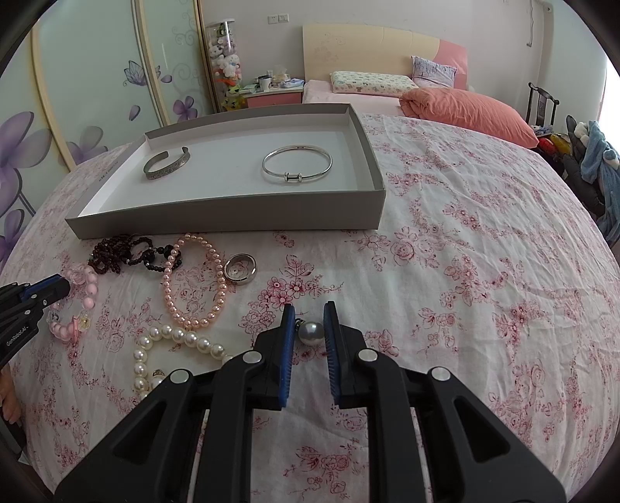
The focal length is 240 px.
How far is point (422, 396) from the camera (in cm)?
6.3
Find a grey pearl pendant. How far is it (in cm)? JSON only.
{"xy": [311, 333], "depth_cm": 12.0}
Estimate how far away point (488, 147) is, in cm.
28.0
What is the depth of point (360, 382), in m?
0.070
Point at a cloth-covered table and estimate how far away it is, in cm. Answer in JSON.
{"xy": [484, 270], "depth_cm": 14.1}
